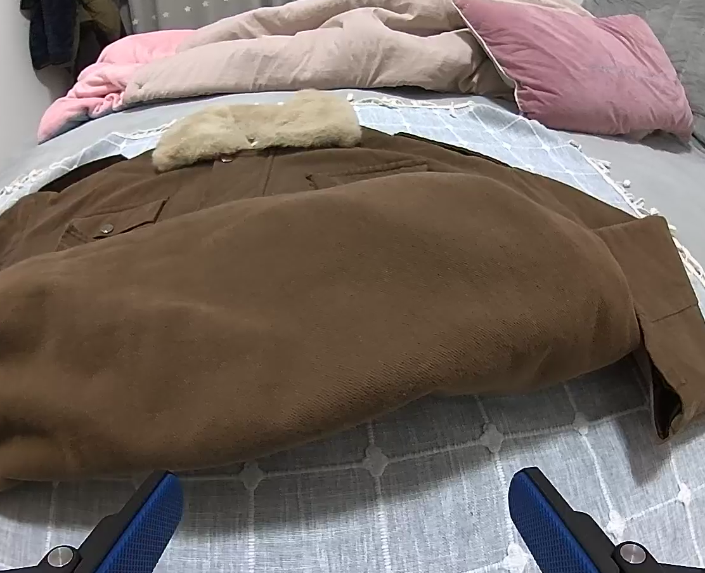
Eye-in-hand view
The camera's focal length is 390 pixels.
Quick one: point x=373, y=246 or point x=86, y=202, which is farther out from the camera?
(A) point x=373, y=246
(B) point x=86, y=202
(B)
camera to the loose cuff near x=683, y=383 distance pls
(A) 17.5 cm
(B) 28.5 cm
(A)
Tell me: point x=454, y=181 or point x=436, y=565, which is nearer the camera?
(A) point x=436, y=565
(B) point x=454, y=181
(A)
